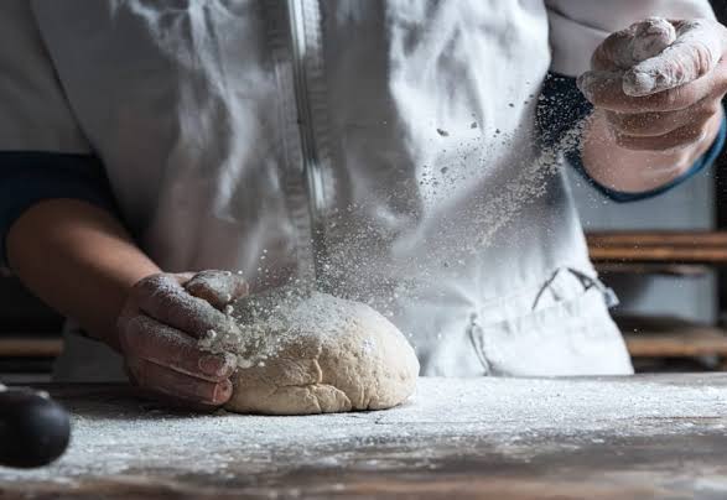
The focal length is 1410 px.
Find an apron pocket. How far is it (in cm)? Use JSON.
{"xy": [555, 339], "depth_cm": 139.8}
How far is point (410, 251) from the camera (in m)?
1.333
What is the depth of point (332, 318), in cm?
119.4
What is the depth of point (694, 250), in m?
2.008
